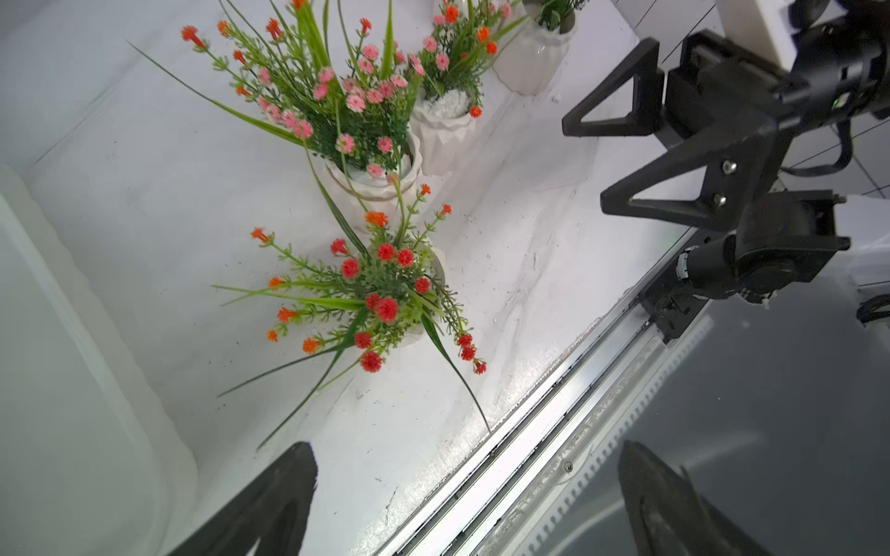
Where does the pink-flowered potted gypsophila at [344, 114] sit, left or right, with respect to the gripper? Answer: Left
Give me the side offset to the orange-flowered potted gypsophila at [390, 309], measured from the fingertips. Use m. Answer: Left by 0.034 meters
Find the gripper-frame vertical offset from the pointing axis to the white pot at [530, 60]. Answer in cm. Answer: Up by 14.0 centimeters
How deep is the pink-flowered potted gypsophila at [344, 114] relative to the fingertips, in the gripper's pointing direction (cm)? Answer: Roughly 16.4 centimeters
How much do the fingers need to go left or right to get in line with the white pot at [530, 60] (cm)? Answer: Right by 8.7 centimeters
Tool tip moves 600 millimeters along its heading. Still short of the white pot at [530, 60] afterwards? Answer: No
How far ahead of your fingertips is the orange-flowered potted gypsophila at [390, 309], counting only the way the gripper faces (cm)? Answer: Roughly 6.6 centimeters
